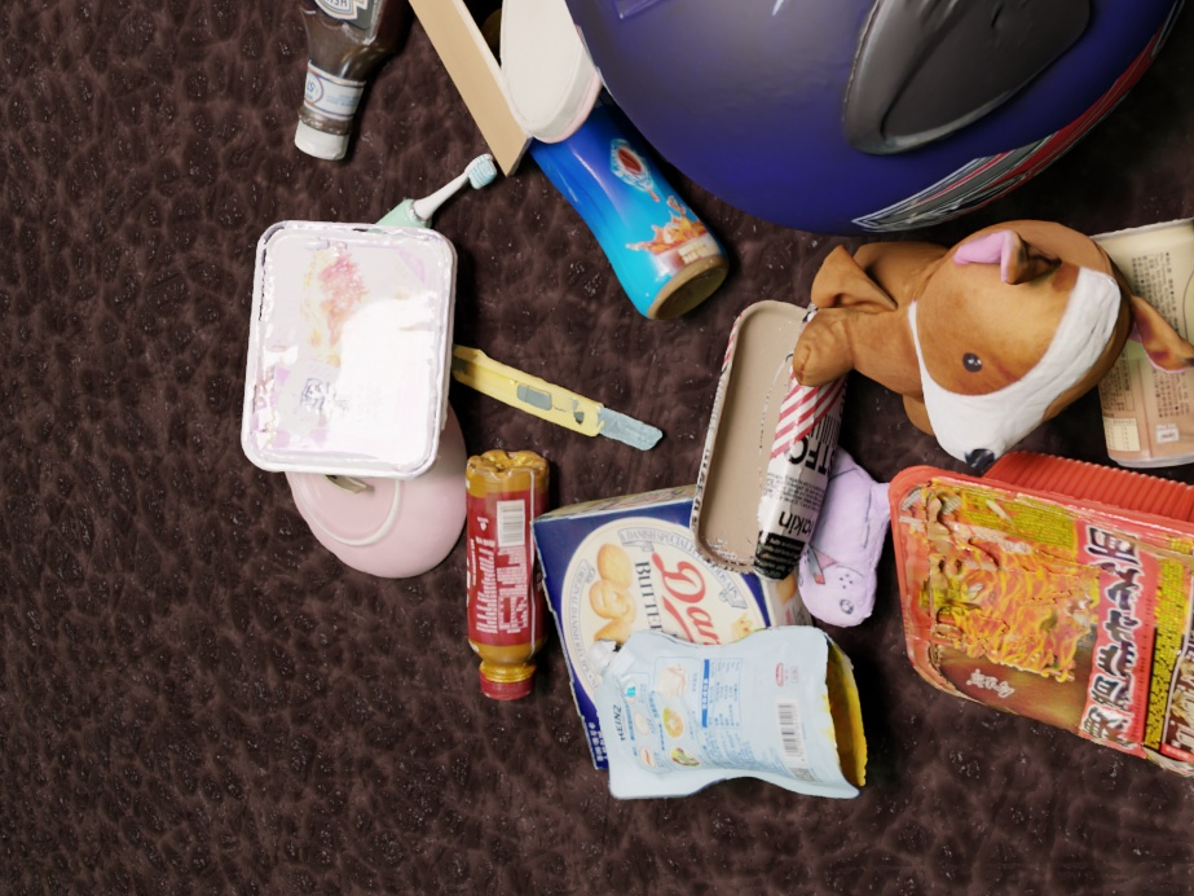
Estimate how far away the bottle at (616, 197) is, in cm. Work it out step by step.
Edge pixels: (572, 132), (694, 309)
True size ≈ 13.3 cm
Apparent size = √((694 - 572)² + (309 - 132)²) = 215 px
Focal length ≈ 1190 px
Distance from the camera = focal length × true size / apparent size = 1190 × 13.3 / 215 = 73.6 cm
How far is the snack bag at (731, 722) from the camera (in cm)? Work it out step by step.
Edge pixels: (597, 713), (861, 712)
True size ≈ 16.2 cm
Apparent size = √((861 - 597)² + (713 - 712)²) = 264 px
Distance from the camera = focal length × true size / apparent size = 1190 × 16.2 / 264 = 73.0 cm
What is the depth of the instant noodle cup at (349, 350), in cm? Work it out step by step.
Edge pixels: (351, 223), (351, 478)
True size ≈ 18.0 cm
Apparent size = 478 - 223 = 255 px
Distance from the camera = focal length × true size / apparent size = 1190 × 18.0 / 255 = 84.0 cm
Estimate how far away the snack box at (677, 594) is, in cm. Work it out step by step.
Edge pixels: (534, 521), (606, 766)
True size ≈ 16.8 cm
Apparent size = √((606 - 534)² + (766 - 521)²) = 255 px
Distance from the camera = focal length × true size / apparent size = 1190 × 16.8 / 255 = 78.4 cm
